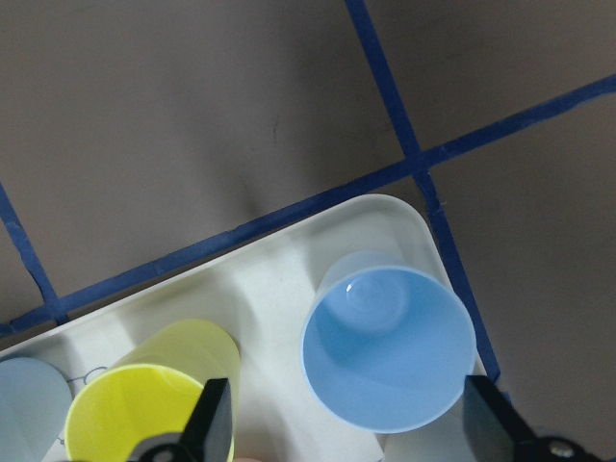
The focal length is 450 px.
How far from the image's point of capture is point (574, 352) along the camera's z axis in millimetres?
283

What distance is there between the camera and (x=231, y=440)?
0.492 feet

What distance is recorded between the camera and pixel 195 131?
0.256 metres

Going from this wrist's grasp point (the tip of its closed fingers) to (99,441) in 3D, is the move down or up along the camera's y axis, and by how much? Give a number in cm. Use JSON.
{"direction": "down", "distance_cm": 4.2}

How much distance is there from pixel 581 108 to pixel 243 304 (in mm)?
230

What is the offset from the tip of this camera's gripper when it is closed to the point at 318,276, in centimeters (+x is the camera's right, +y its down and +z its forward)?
(-0.8, -3.0, 10.9)

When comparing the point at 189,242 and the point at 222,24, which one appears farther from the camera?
the point at 189,242

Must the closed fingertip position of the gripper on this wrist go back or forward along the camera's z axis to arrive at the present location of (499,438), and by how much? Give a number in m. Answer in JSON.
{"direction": "back", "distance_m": 0.040}

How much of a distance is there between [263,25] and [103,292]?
0.601 ft

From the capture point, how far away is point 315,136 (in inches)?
10.14

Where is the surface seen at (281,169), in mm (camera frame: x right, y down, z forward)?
(-18, -35, 261)

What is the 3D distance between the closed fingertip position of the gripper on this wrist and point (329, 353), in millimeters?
82

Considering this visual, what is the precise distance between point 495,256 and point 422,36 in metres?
0.136

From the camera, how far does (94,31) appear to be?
0.246m

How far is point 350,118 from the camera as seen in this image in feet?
0.841

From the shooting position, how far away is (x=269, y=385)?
28.2 centimetres

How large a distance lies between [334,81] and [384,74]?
0.094ft

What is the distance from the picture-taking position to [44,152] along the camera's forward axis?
25.7 cm

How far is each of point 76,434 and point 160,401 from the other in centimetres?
6.4

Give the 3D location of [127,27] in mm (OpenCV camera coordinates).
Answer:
(-102, -112, 246)

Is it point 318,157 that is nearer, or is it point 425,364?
point 425,364

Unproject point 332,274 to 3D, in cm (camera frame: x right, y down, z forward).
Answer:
(1.2, 2.6, 25.6)

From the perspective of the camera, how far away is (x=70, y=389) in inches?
10.95

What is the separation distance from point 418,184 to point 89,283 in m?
0.207

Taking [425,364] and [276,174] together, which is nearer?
[425,364]
